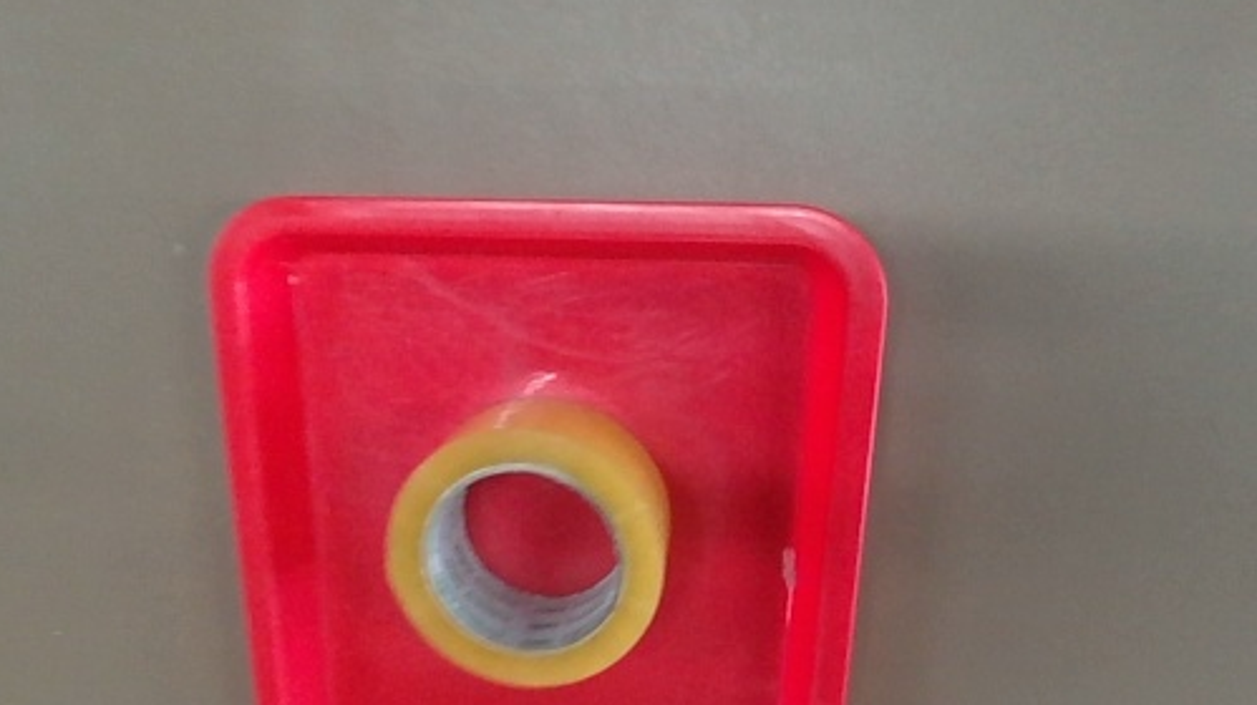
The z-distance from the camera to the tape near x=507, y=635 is 41 cm.
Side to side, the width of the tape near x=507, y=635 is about 12 cm.
